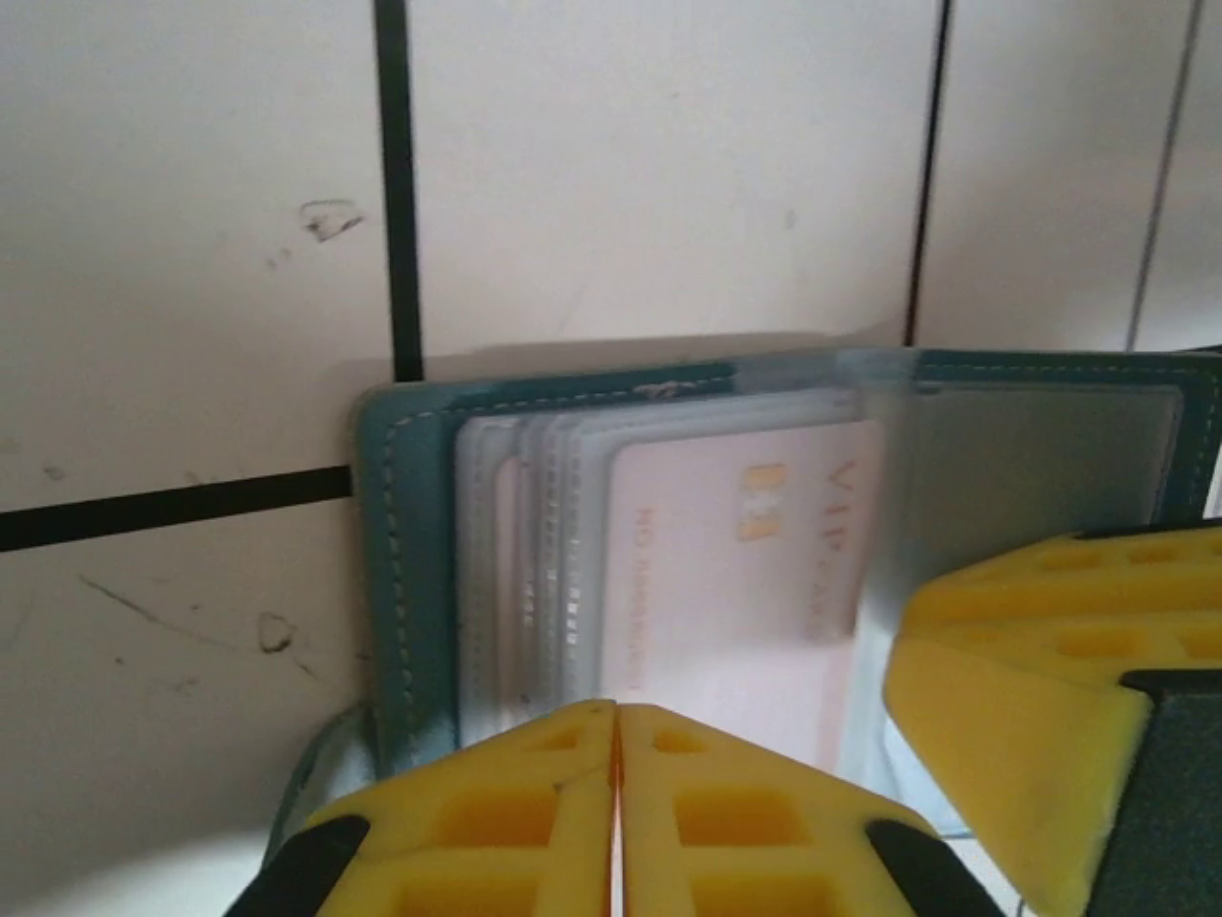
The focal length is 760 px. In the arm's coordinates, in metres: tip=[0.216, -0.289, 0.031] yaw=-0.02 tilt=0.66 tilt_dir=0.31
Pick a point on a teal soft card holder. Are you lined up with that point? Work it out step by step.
Teal soft card holder: pixel (1016, 449)
Going straight down, the gripper lands at: (570, 698)
Gap right in the image ≈ 0.093 m
Gap up in the image ≈ 0.023 m
Image right, in the arm's axes = (cos(yaw), sin(yaw)) = (cos(-0.02), sin(-0.02)) = (1.000, -0.020)
Image up, in the arm's axes = (-sin(yaw), cos(yaw)) = (0.020, 1.000)
Move = gap right × image right + gap up × image up = 0.093 × (1.000, -0.020) + 0.023 × (0.020, 1.000) = (0.093, 0.021) m
New position = tip + move = (0.216, -0.289) + (0.093, 0.021) = (0.309, -0.268) m
Distance to move = √(0.093² + 0.021²) = 0.095 m
Lined up (within 0.02 m)? 0.095 ≥ 0.02, so no
